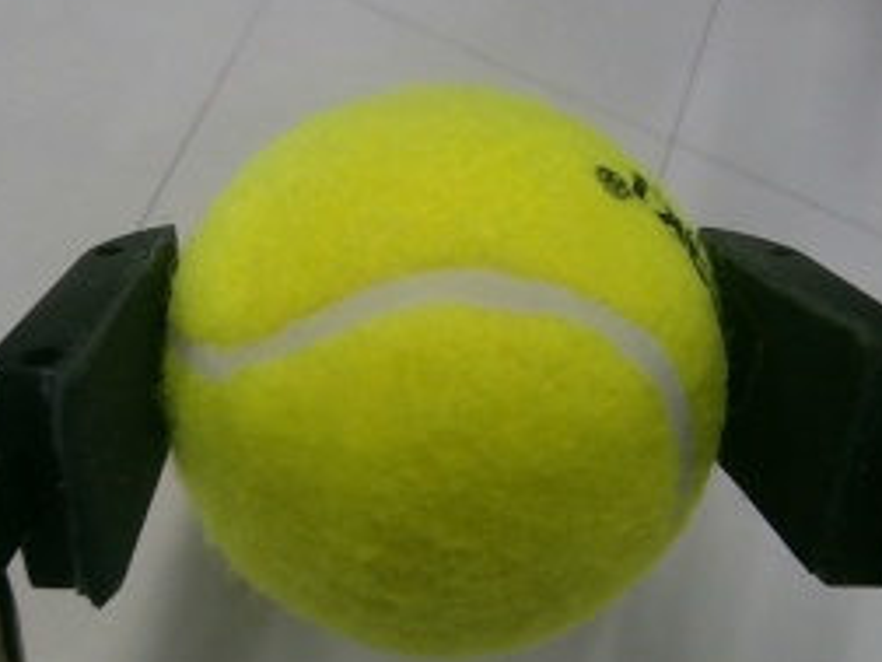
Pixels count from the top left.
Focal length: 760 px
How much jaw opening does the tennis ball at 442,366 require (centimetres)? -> That'd be about 6.6 centimetres.
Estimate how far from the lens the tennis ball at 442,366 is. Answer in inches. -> It's about 3.0 inches away.
